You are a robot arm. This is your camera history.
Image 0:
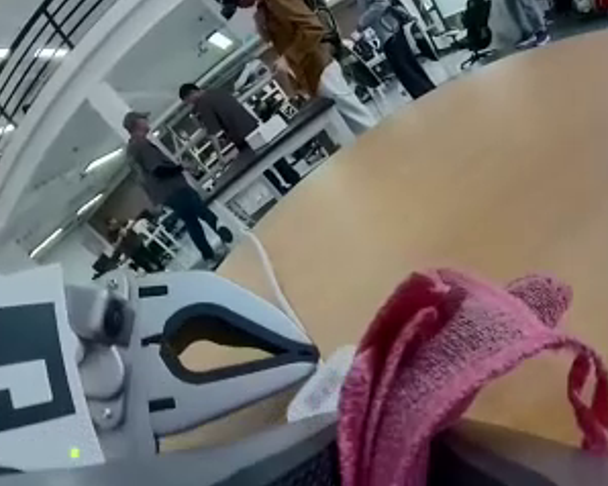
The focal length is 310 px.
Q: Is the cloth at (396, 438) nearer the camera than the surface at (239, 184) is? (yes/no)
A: Yes
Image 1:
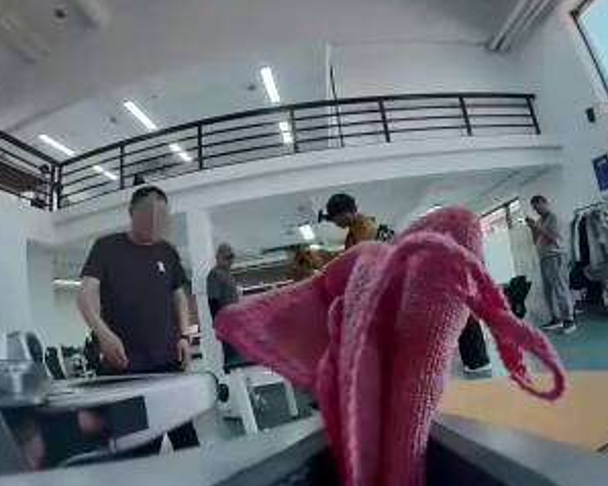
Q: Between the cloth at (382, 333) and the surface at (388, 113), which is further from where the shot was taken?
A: The surface at (388, 113)
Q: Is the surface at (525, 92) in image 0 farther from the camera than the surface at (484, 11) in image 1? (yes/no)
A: No
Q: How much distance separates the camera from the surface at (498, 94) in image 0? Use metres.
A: 0.343 m
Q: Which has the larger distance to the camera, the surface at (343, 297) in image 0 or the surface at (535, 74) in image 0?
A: The surface at (535, 74) in image 0
